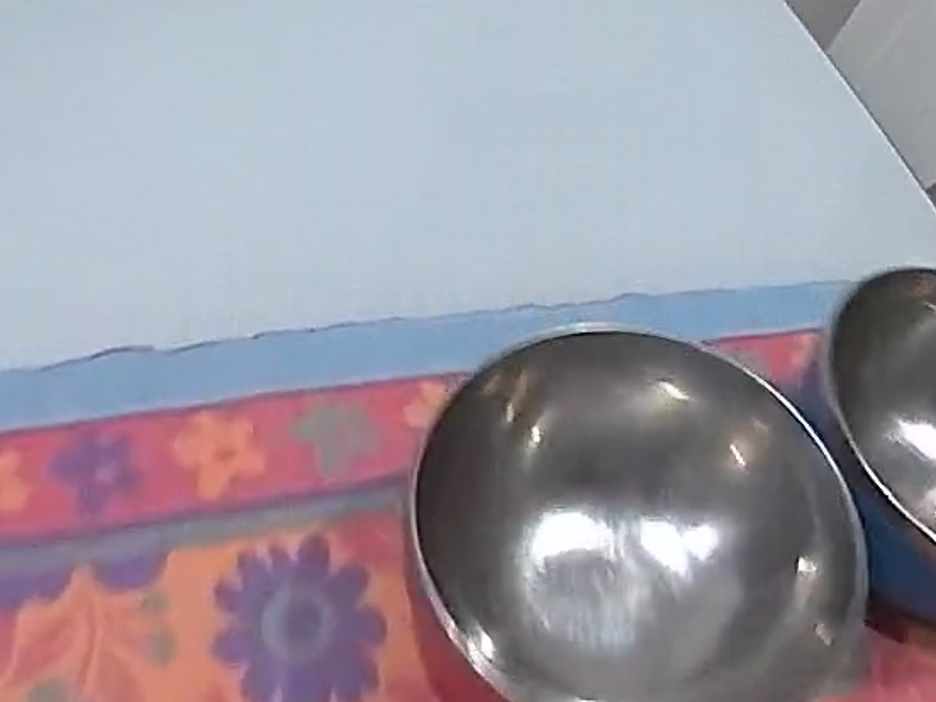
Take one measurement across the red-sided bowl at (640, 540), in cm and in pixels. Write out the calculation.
Physical span ≈ 12.0 cm
Opposite edges: (428, 439), (851, 650)
Apparent span = √((851 - 428)² + (650 - 439)²) = 473 px
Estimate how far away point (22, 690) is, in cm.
25.5
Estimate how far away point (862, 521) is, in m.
0.293
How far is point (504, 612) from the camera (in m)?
0.284
